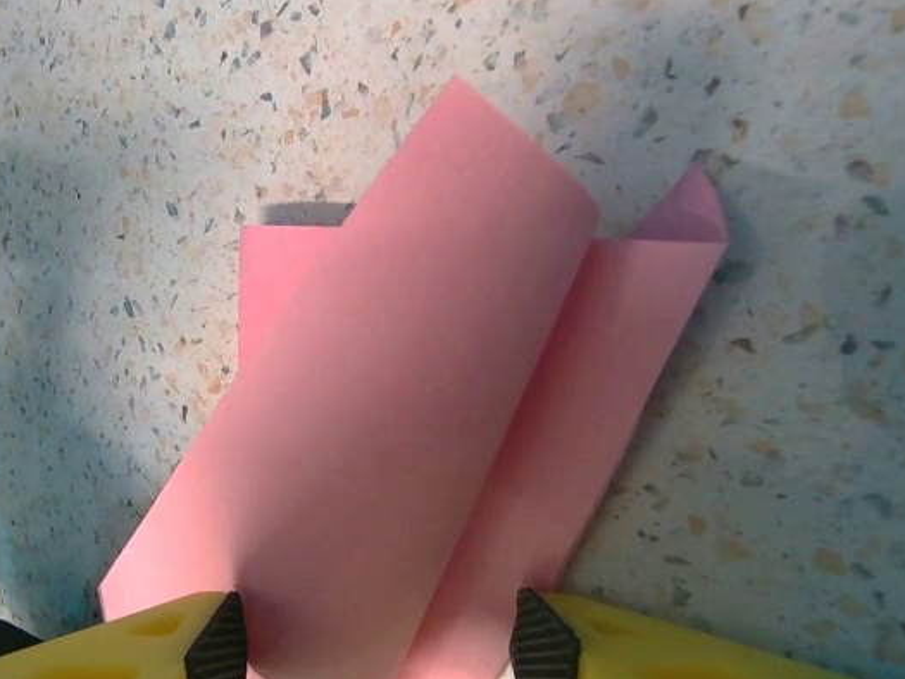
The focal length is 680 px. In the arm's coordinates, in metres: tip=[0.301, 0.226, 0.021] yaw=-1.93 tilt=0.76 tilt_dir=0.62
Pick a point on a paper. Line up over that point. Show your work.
Paper: pixel (405, 438)
Spot straight below the gripper: (385, 625)
Gap right in the picture ≈ 0.004 m
Gap up in the picture ≈ 0.026 m
Picture right, in the arm's axes = (cos(yaw), sin(yaw)) = (cos(-1.93), sin(-1.93)) = (-0.352, -0.936)
Picture up, in the arm's axes = (-sin(yaw), cos(yaw)) = (0.936, -0.352)
Move = gap right * picture right + gap up * picture up = 0.004 * (-0.352, -0.936) + 0.026 * (0.936, -0.352) = (0.023, -0.013) m
Goal = tip + move = (0.301, 0.226) + (0.023, -0.013) = (0.324, 0.213) m
Distance to move = sqrt(0.023^2 + (-0.013)^2) = 0.026 m
Lined up to begin with (within 0.02 m)? 0.026 >= 0.02, so no
